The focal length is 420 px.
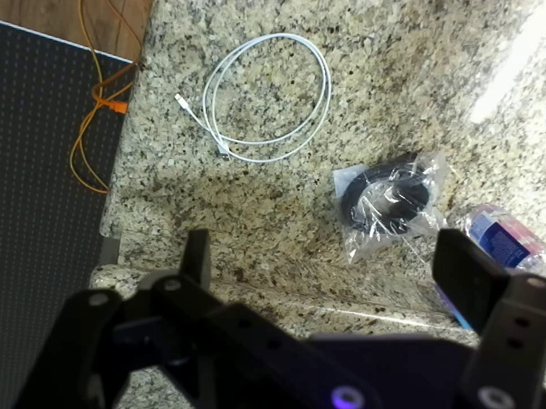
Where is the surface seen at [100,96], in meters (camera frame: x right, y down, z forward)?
(-0.536, -0.338, 1.268)

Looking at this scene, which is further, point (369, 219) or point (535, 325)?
point (369, 219)

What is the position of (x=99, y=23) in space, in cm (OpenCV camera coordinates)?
(-49.5, -51.8, 116.1)

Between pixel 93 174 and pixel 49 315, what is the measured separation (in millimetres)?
736

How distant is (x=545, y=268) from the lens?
24.77 inches

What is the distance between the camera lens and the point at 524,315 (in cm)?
9.9

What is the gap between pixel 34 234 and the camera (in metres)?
1.50

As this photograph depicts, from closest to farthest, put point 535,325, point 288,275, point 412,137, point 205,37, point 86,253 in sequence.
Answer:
point 535,325 < point 205,37 < point 412,137 < point 288,275 < point 86,253

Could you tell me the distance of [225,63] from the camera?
19.15 inches

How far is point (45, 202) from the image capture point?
1436mm

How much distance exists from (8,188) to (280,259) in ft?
3.82

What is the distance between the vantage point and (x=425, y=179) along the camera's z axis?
60.9 cm

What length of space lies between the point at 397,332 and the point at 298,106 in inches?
15.05

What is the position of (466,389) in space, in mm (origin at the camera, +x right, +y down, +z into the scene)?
(33, 32, 74)

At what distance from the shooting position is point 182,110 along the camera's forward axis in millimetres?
506

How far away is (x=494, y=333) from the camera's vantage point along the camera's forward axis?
9.3 centimetres

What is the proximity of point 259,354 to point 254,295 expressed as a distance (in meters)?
0.49

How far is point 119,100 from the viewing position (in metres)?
1.29

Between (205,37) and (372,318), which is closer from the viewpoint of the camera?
(205,37)

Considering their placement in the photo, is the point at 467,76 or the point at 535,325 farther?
the point at 467,76

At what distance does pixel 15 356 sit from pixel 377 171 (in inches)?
76.31

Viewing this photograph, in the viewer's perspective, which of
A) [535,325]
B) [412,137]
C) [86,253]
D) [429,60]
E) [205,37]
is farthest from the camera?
[86,253]

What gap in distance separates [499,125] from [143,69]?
50.2 cm
